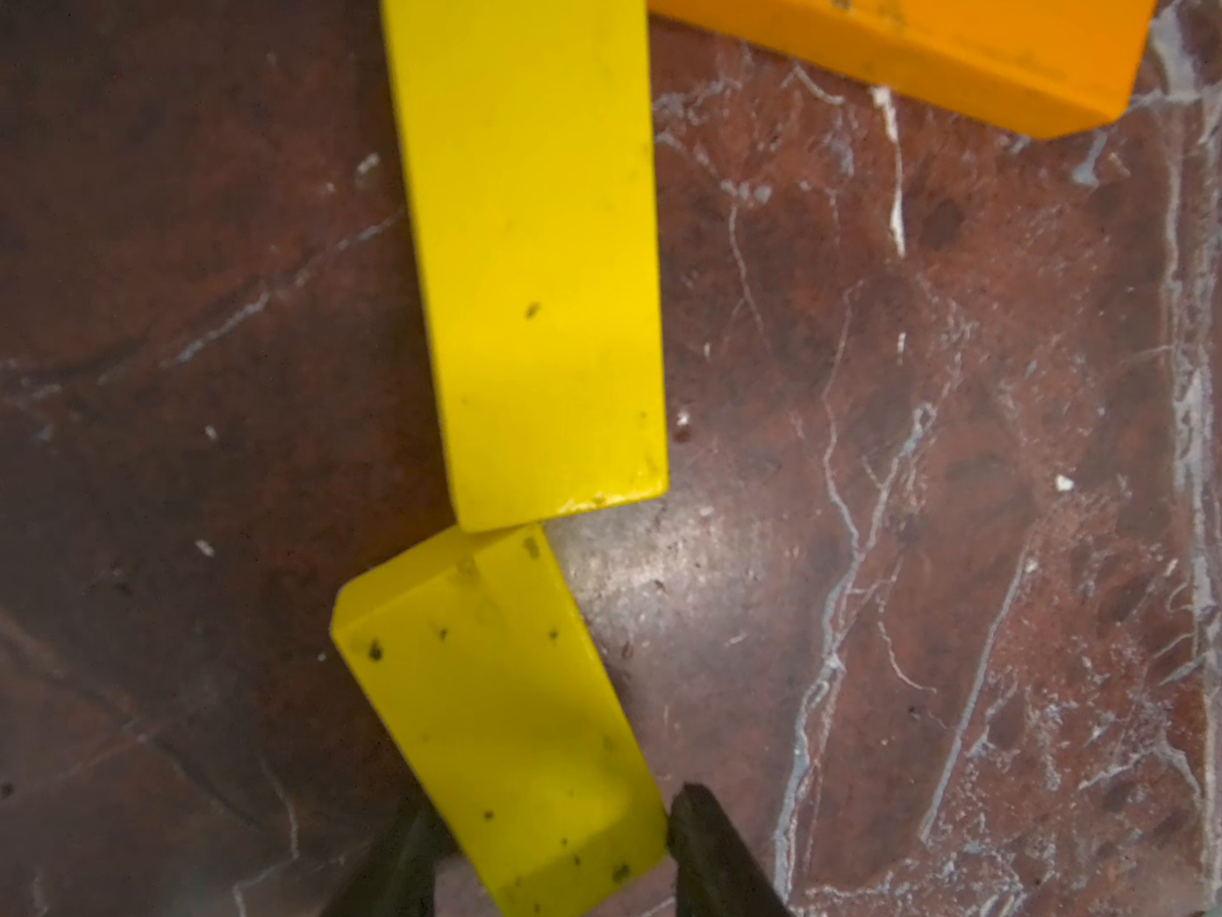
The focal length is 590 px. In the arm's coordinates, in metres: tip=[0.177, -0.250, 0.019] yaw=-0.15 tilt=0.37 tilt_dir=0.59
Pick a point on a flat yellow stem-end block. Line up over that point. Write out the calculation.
Flat yellow stem-end block: at (501, 735)
Spot straight below the gripper: (555, 816)
Offset right in the image: about -0.009 m
Offset up in the image: about 0.019 m
Image right, in the arm's axes = (cos(yaw), sin(yaw)) = (cos(-0.15), sin(-0.15)) = (0.989, -0.149)
Image up, in the arm's axes = (-sin(yaw), cos(yaw)) = (0.149, 0.989)
Move = offset right * image right + offset up * image up = -0.009 * (0.989, -0.149) + 0.019 * (0.149, 0.989) = (-0.006, 0.020) m
New position = tip + move = (0.177, -0.250) + (-0.006, 0.020) = (0.171, -0.230) m
Length of the move = sqrt((-0.006)^2 + 0.020^2) = 0.021 m
Lined up to begin with (within 0.02 m)? 0.021 >= 0.02, so no
